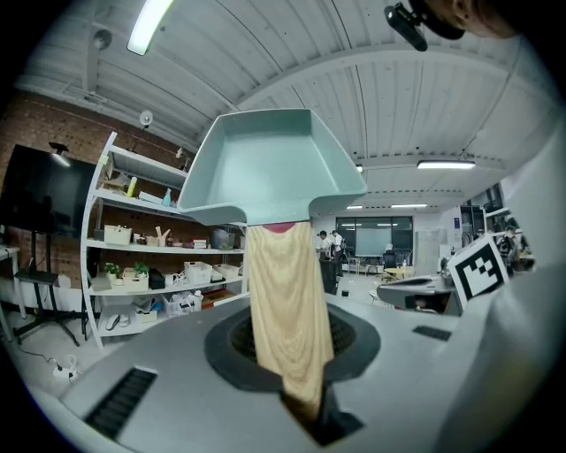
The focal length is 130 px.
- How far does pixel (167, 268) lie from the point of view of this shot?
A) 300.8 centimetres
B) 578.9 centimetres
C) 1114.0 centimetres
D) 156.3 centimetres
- D)
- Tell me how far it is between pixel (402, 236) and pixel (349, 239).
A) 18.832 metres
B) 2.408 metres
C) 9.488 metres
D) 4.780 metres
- B)
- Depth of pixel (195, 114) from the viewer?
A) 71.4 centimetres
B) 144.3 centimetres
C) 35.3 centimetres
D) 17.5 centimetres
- B)
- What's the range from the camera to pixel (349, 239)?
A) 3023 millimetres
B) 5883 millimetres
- B)
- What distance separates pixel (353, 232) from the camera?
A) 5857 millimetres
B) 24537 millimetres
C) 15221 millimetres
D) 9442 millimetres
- A)
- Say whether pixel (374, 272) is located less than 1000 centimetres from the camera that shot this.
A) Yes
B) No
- A)
